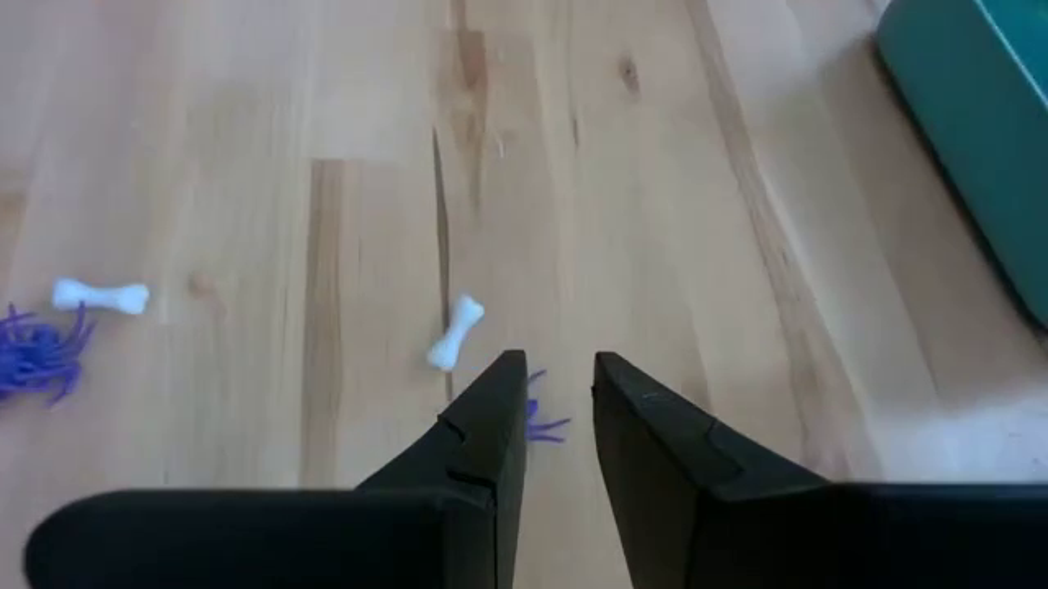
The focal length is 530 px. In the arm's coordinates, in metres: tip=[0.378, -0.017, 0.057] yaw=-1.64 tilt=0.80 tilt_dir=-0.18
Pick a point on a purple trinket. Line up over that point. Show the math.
Purple trinket: at (541, 427)
Spot straight below the gripper: (531, 434)
Gap right in the image ≈ 0.003 m
Gap up in the image ≈ 0.001 m
Image right, in the arm's axes = (cos(yaw), sin(yaw)) = (cos(-1.64), sin(-1.64)) = (-0.069, -0.998)
Image up, in the arm's axes = (-sin(yaw), cos(yaw)) = (0.998, -0.069)
Move = gap right × image right + gap up × image up = 0.003 × (-0.069, -0.998) + 0.001 × (0.998, -0.069) = (0.001, -0.003) m
Goal = tip + move = (0.378, -0.017) + (0.001, -0.003) = (0.379, -0.020) m
Length of the move = √(0.001² + (-0.003)²) = 0.003 m
Lined up already (within 0.02 m)? 0.003 < 0.02, so yes
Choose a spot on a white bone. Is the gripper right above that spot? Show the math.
White bone: at (456, 332)
Spot straight below the gripper: (531, 434)
Gap right in the image ≈ -0.025 m
Gap up in the image ≈ 0.030 m
Image right, in the arm's axes = (cos(yaw), sin(yaw)) = (cos(-1.64), sin(-1.64)) = (-0.069, -0.998)
Image up, in the arm's axes = (-sin(yaw), cos(yaw)) = (0.998, -0.069)
Move = gap right × image right + gap up × image up = -0.025 × (-0.069, -0.998) + 0.030 × (0.998, -0.069) = (0.032, 0.023) m
Goal = tip + move = (0.378, -0.017) + (0.032, 0.023) = (0.410, 0.006) m
Length of the move = √(0.032² + 0.023²) = 0.039 m
Lined up (within 0.02 m)? 0.039 ≥ 0.02, so no
